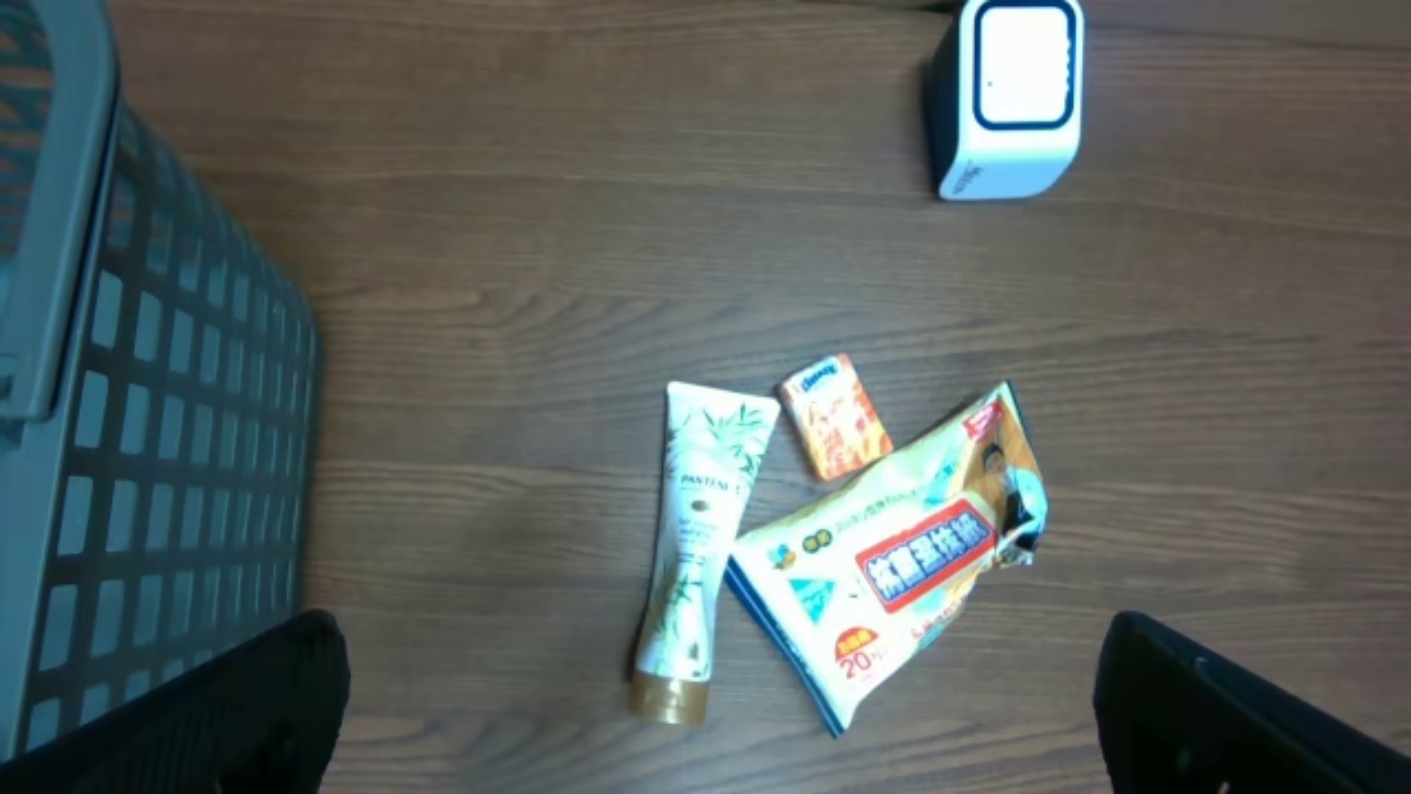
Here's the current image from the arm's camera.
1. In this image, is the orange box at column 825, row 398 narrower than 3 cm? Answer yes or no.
No
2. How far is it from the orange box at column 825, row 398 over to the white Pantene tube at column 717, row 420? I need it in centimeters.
7 cm
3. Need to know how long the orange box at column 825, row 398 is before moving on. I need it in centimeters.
8 cm
